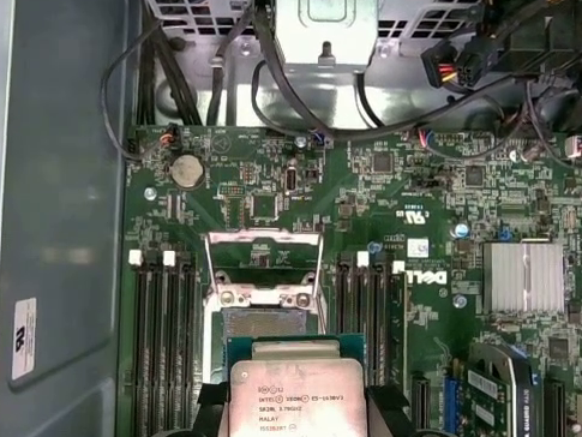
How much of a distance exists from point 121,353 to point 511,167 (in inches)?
10.69

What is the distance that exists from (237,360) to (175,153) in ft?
0.60

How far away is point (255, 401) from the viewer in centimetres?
14.1

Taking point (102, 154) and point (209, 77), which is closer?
point (102, 154)

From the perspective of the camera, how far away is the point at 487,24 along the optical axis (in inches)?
9.00

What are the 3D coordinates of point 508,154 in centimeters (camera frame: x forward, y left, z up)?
(30.6, -13.7, 4.1)

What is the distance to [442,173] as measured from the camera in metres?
0.30

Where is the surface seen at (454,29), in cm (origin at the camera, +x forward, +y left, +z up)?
(29.7, -10.1, 11.7)

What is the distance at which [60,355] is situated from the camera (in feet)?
0.71

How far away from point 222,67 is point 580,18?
0.20 metres

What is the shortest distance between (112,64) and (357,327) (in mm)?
213

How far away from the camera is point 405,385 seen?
0.959ft

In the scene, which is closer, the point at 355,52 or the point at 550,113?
the point at 355,52

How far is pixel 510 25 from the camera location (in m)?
0.23

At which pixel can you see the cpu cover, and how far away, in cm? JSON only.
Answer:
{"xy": [234, 238], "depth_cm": 28.2}

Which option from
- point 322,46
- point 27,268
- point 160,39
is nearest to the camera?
point 27,268

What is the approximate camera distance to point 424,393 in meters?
0.29

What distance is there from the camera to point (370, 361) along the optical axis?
29.2cm
